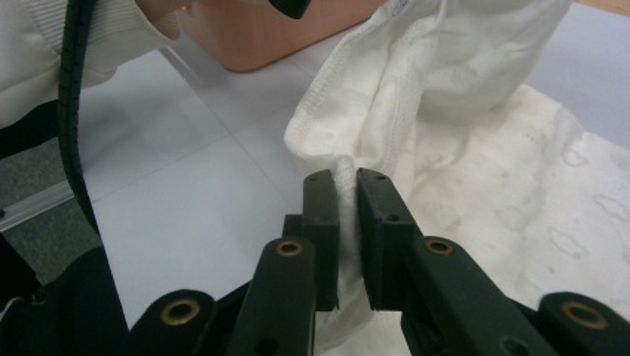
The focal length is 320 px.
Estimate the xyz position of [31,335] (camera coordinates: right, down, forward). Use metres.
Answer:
(-0.208, 0.116, 0.237)

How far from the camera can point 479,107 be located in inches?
7.67

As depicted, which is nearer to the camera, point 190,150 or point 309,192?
point 309,192

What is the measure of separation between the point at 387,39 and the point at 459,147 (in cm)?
9.1

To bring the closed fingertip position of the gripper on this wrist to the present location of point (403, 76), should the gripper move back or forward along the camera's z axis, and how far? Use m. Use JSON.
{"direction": "forward", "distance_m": 0.032}

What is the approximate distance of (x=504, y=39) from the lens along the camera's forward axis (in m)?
0.169

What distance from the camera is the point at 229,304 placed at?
6.4 cm

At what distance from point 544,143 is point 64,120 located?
0.309m

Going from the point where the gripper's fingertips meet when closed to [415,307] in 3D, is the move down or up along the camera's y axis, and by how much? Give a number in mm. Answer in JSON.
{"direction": "down", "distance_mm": 21}

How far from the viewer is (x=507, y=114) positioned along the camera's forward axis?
21.7 centimetres

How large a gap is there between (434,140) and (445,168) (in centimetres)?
2.0

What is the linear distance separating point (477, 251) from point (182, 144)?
0.215 metres

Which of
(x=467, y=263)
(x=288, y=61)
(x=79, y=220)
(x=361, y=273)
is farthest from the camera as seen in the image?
(x=79, y=220)

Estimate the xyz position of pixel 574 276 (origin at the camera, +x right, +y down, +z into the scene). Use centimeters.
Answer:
(13.0, 4.9, 16.0)

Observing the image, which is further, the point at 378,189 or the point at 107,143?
the point at 107,143

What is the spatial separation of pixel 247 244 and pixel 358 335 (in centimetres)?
8.1

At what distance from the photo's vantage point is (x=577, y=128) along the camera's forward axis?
218 mm

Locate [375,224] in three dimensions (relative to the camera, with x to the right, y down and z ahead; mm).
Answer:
(15, 11, 79)

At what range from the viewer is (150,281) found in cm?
18.1

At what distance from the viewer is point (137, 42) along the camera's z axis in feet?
0.688

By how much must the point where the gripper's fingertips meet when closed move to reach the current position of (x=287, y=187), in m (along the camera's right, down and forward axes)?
(-0.026, -0.002, 0.102)

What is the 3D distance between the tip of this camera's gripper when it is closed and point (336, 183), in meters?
0.009

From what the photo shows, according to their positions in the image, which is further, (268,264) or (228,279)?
(228,279)

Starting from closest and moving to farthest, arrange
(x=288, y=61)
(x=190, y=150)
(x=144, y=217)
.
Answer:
(x=144, y=217)
(x=190, y=150)
(x=288, y=61)

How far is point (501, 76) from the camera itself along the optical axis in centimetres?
18.1

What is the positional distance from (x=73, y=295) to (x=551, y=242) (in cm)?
33.7

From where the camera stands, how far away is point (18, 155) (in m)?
1.213
